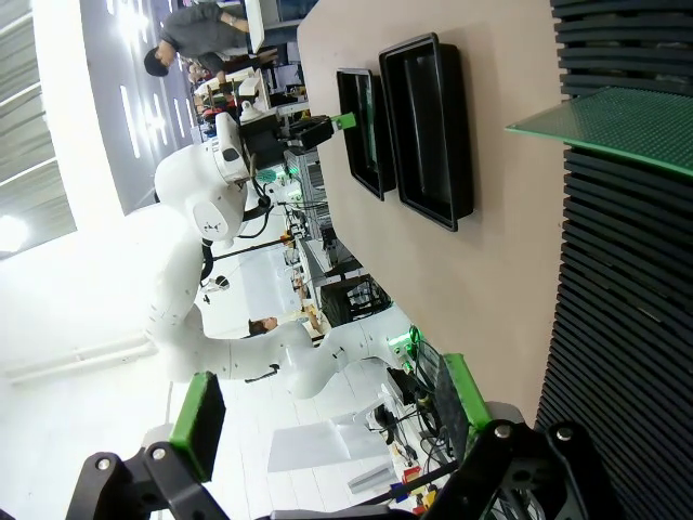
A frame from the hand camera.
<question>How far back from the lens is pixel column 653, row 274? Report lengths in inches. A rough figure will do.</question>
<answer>7 inches</answer>
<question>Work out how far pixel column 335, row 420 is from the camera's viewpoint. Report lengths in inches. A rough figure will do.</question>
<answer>55 inches</answer>
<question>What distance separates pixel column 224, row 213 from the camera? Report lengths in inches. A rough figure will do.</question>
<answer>24 inches</answer>
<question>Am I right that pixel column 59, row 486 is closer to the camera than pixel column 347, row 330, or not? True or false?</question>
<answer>false</answer>
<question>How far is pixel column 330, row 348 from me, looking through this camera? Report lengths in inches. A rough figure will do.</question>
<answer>41 inches</answer>
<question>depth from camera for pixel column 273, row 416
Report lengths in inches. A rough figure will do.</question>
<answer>122 inches</answer>
